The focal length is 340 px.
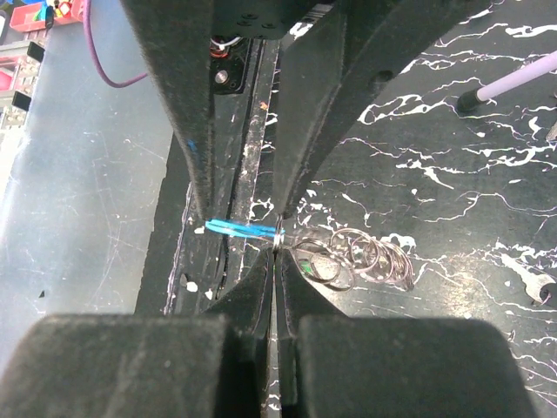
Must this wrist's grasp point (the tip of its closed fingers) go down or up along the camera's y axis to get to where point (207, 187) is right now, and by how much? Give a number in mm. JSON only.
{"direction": "up", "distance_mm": 29}

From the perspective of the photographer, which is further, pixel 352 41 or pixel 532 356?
pixel 532 356

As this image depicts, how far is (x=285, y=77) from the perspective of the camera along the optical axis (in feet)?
0.476

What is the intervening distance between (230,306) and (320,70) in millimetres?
78

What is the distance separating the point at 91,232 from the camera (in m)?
0.546

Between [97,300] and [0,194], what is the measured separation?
352 mm

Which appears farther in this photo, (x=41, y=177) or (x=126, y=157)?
(x=41, y=177)

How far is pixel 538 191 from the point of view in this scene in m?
0.333

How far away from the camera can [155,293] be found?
0.476 metres

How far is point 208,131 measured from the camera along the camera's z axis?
0.363 feet

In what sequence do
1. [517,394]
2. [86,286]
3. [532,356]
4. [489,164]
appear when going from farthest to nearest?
[86,286] → [489,164] → [532,356] → [517,394]

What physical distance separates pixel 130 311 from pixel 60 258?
181mm

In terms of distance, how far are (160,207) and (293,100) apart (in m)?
0.410

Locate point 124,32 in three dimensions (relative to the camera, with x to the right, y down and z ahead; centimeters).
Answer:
(-28.3, -32.9, 61.7)

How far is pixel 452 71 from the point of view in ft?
1.265

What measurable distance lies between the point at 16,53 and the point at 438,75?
81.7 centimetres

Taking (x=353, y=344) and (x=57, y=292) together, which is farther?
(x=57, y=292)

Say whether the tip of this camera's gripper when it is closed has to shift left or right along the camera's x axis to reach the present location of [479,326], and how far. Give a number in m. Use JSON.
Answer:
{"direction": "right", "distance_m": 0.022}

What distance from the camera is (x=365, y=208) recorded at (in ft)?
1.286

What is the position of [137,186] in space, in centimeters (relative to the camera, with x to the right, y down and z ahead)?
(-22.0, -4.0, 52.9)

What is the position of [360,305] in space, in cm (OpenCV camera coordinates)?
(8.9, 10.1, 37.3)

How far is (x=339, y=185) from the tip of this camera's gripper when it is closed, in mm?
274

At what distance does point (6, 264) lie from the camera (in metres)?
0.612

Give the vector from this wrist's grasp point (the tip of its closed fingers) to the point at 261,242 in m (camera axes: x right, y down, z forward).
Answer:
(-0.020, 0.018, 0.281)

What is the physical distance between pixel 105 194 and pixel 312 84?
1.719 feet

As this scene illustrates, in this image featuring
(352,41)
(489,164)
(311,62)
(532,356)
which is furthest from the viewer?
(489,164)

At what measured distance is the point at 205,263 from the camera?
1.509 ft
